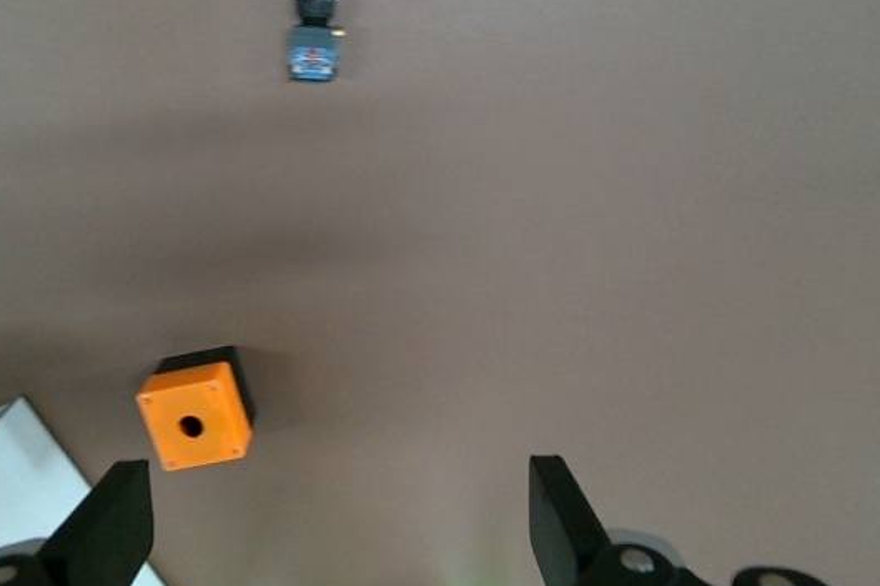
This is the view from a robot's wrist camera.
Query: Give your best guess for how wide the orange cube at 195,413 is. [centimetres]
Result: 8.4cm
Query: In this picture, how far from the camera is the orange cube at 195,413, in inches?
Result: 21.3in
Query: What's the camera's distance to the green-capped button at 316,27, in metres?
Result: 0.484m
